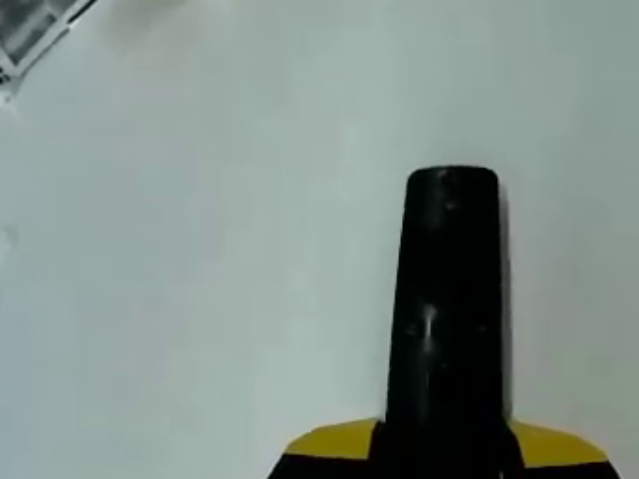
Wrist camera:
**Tell me by how much the white table located at 209,232 is farther from the camera than the long black remote located at 448,343. Answer in cm. Use a full sentence.**
Compared with the long black remote located at 448,343, the white table located at 209,232 is farther from the lens by 8.1 cm.

**Tell me by how much pixel 192,317 is farther from the camera than pixel 571,343. Answer in cm. Use a full sentence.**
Compared with pixel 571,343, pixel 192,317 is farther from the lens by 5.7 cm.

**Tell me by how much pixel 157,60 is farther from the camera than pixel 181,347. Answer in cm. Use a full sentence.**
Compared with pixel 181,347, pixel 157,60 is farther from the lens by 14.2 cm.

**Tell me by how much pixel 287,77 is farther from the camera than pixel 285,194. Answer in cm. Use a full sentence.**
Compared with pixel 285,194, pixel 287,77 is farther from the lens by 4.5 cm.

**what is distance of pixel 319,90 to the camera
Answer in cm. Tell me briefly.**
The range from the camera to pixel 319,90 is 21.9 cm.

**Compute the norm of the vector from the long black remote located at 448,343 to the white table located at 209,232. Answer in cm. Use a full sentence.**
Measured point to point, the long black remote located at 448,343 and the white table located at 209,232 are 12.9 cm apart.

**Pixel 181,347 and pixel 285,194: distance, in cm? Tell me briefly.**
The Euclidean distance from pixel 181,347 to pixel 285,194 measures 8.6 cm.

